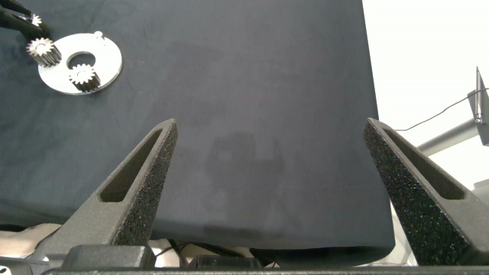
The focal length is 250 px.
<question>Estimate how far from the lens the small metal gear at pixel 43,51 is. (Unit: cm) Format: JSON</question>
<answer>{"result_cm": 40.7}</answer>
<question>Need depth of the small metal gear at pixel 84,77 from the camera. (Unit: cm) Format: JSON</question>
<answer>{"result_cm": 40.9}</answer>
